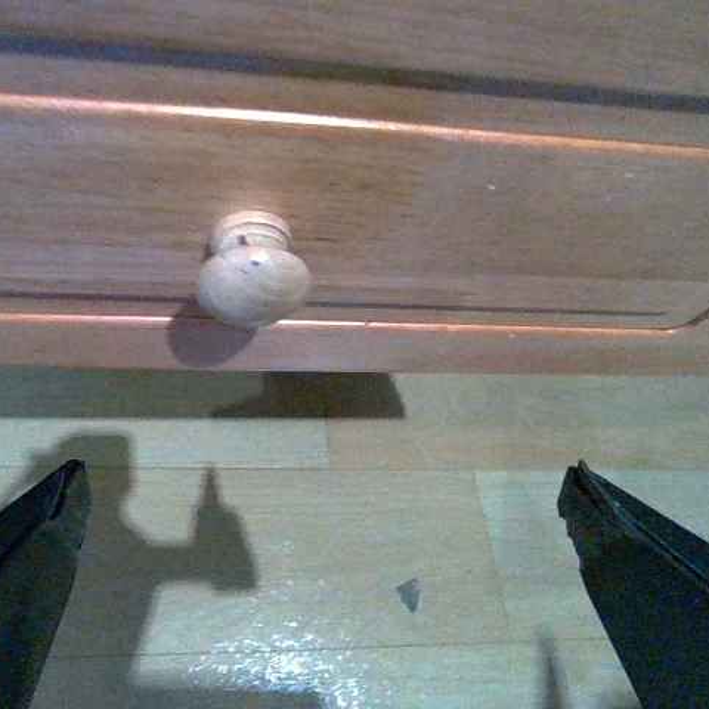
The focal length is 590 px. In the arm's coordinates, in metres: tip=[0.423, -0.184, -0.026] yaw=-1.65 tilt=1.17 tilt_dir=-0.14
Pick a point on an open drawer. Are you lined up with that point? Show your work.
Open drawer: at (463, 177)
Spot straight below the gripper: (195, 703)
Error right in the image: about 0.029 m
Error up in the image: about 0.065 m
Image right, in the arm's axes = (cos(yaw), sin(yaw)) = (cos(-1.65), sin(-1.65)) = (-0.079, -0.997)
Image up, in the arm's axes = (-sin(yaw), cos(yaw)) = (0.997, -0.079)
Move = error right * image right + error up * image up = 0.029 * (-0.079, -0.997) + 0.065 * (0.997, -0.079) = (0.063, -0.034) m
Target = tip + move = (0.423, -0.184) + (0.063, -0.034) = (0.486, -0.218) m
Distance to move = sqrt(0.063^2 + (-0.034)^2) = 0.072 m
Lined up (within 0.02 m)? 0.072 >= 0.02, so no
